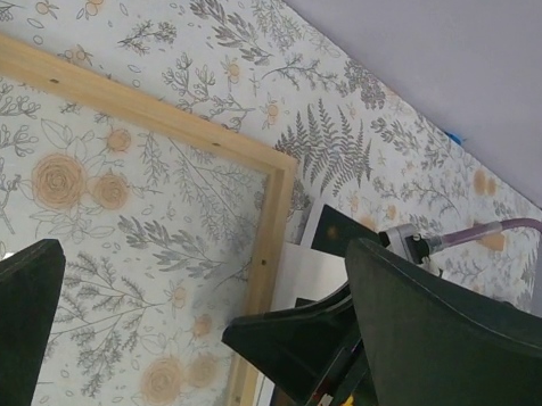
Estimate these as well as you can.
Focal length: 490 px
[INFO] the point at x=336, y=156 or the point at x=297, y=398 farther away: the point at x=336, y=156
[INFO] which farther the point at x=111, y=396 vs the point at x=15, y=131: the point at x=111, y=396
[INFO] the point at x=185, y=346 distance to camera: 0.408 metres
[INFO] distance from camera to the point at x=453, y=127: 0.697 metres
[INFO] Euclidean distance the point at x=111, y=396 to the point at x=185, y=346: 0.072 metres
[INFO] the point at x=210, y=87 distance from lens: 0.419 metres
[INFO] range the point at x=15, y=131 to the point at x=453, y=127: 0.575 metres
